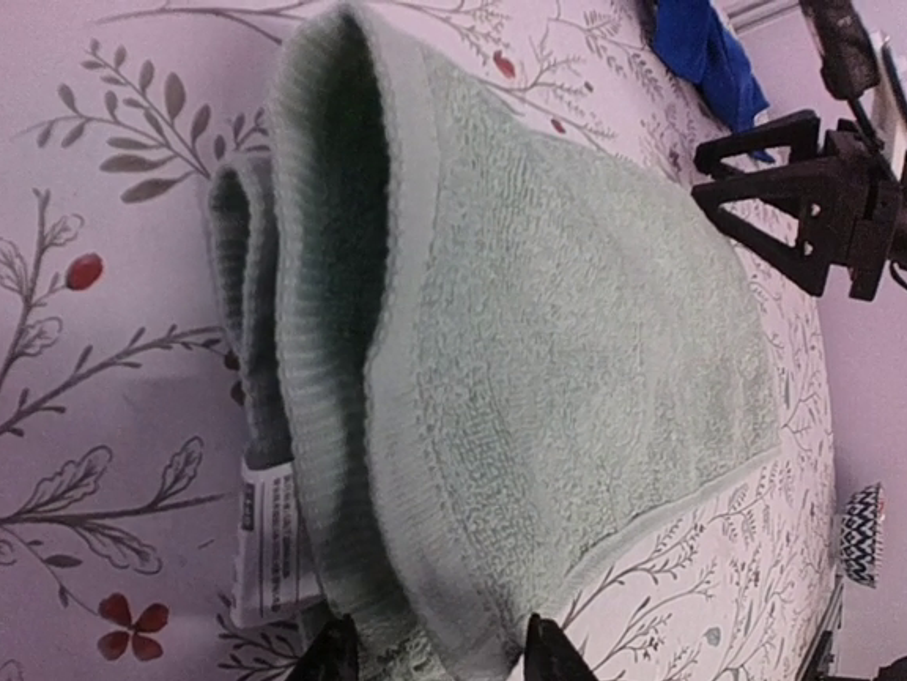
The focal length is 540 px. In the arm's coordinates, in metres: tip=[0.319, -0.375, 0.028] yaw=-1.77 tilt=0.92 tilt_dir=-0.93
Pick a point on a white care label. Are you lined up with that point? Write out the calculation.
White care label: pixel (276, 587)
Spot straight below the gripper: (442, 642)
Offset right in the image ≈ -0.027 m
Offset up in the image ≈ 0.012 m
Image right, in the arm's axes = (cos(yaw), sin(yaw)) = (cos(-1.77), sin(-1.77)) = (-0.198, -0.980)
Image up, in the arm's axes = (-sin(yaw), cos(yaw)) = (0.980, -0.198)
Move = offset right * image right + offset up * image up = -0.027 * (-0.198, -0.980) + 0.012 * (0.980, -0.198) = (0.017, 0.024) m
Target = tip + move = (0.319, -0.375) + (0.017, 0.024) = (0.336, -0.351) m
Length of the move = sqrt(0.017^2 + 0.024^2) = 0.029 m
Lined up (within 0.02 m)? 0.029 >= 0.02, so no
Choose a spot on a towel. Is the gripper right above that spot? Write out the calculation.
Towel: pixel (525, 369)
Spot straight below the gripper: (442, 642)
Offset right in the image ≈ 0.021 m
Offset up in the image ≈ 0.055 m
Image right, in the arm's axes = (cos(yaw), sin(yaw)) = (cos(-1.77), sin(-1.77)) = (-0.198, -0.980)
Image up, in the arm's axes = (-sin(yaw), cos(yaw)) = (0.980, -0.198)
Move = offset right * image right + offset up * image up = 0.021 * (-0.198, -0.980) + 0.055 * (0.980, -0.198) = (0.050, -0.031) m
Target = tip + move = (0.319, -0.375) + (0.050, -0.031) = (0.369, -0.406) m
Length of the move = sqrt(0.050^2 + (-0.031)^2) = 0.059 m
Lined up (within 0.02 m)? 0.059 >= 0.02, so no
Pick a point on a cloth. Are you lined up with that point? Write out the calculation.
Cloth: pixel (695, 46)
Spot straight below the gripper: (442, 642)
Offset right in the image ≈ 0.189 m
Offset up in the image ≈ 0.271 m
Image right, in the arm's axes = (cos(yaw), sin(yaw)) = (cos(-1.77), sin(-1.77)) = (-0.198, -0.980)
Image up, in the arm's axes = (-sin(yaw), cos(yaw)) = (0.980, -0.198)
Move = offset right * image right + offset up * image up = 0.189 * (-0.198, -0.980) + 0.271 * (0.980, -0.198) = (0.228, -0.239) m
Target = tip + move = (0.319, -0.375) + (0.228, -0.239) = (0.547, -0.614) m
Length of the move = sqrt(0.228^2 + (-0.239)^2) = 0.330 m
Lined up (within 0.02 m)? 0.330 >= 0.02, so no
